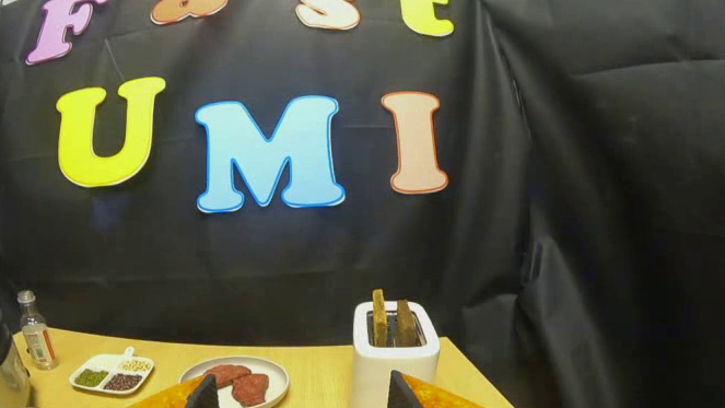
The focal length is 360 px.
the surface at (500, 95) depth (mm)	965
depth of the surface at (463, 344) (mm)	944
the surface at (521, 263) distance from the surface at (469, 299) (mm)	193
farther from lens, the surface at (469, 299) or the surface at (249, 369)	surface at (469, 299)
